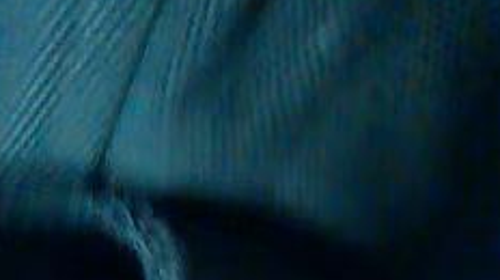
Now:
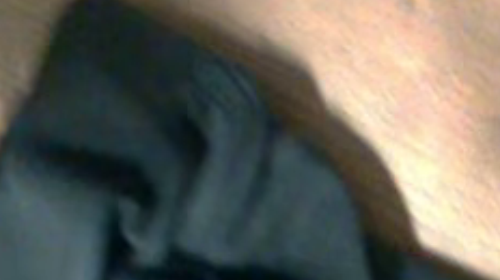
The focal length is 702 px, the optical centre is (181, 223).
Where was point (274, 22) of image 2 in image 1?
out of view
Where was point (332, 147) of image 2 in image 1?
out of view
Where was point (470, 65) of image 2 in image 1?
out of view
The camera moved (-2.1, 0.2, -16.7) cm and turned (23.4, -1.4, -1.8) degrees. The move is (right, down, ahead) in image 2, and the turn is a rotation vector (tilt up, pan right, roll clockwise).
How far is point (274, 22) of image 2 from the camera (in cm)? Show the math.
In image 1: out of view, so can't triangulate
Depth ≈ 24.4 cm
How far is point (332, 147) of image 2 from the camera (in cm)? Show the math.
In image 1: out of view, so can't triangulate
Depth ≈ 23.8 cm
